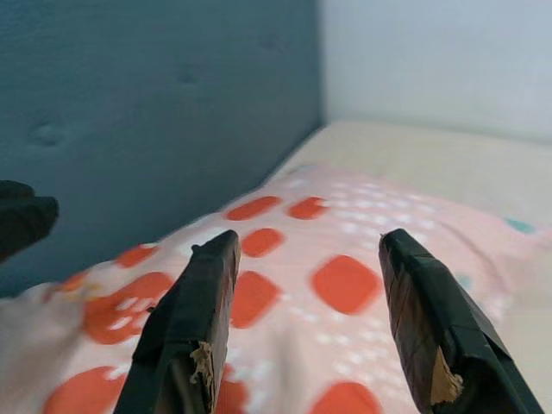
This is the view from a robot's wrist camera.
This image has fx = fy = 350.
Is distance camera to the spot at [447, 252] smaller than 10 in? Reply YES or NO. NO.
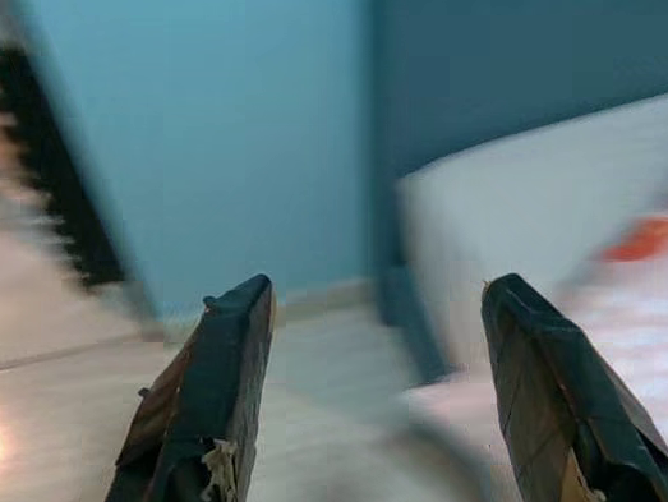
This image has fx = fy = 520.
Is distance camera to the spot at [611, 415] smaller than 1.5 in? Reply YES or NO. NO.
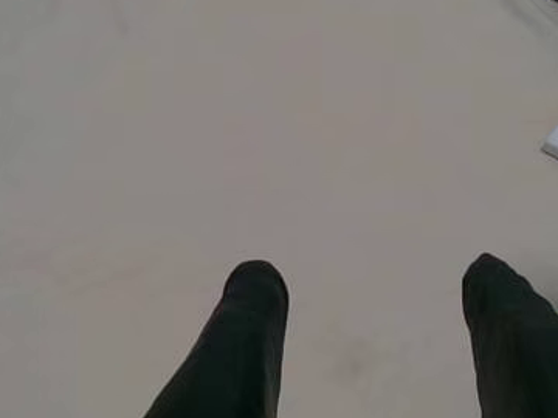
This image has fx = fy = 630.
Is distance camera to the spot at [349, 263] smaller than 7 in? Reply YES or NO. NO.
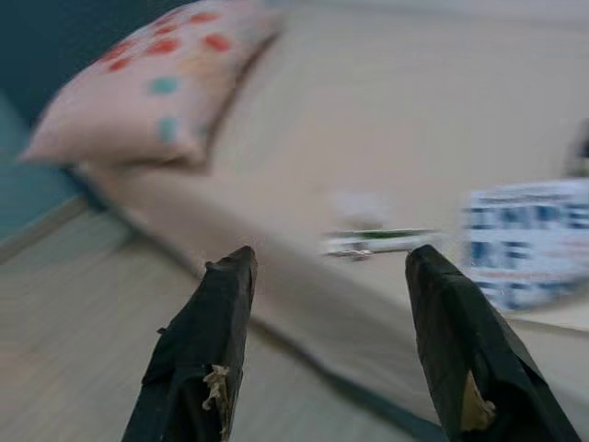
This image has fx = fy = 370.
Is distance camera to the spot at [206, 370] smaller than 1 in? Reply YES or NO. NO.
